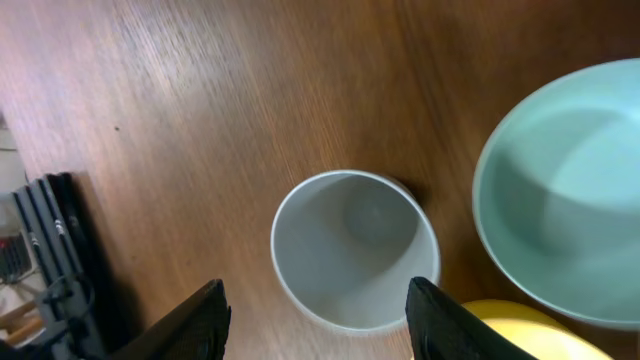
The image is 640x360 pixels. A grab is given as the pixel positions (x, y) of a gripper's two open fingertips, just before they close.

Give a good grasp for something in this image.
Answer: [[289, 186], [422, 289]]

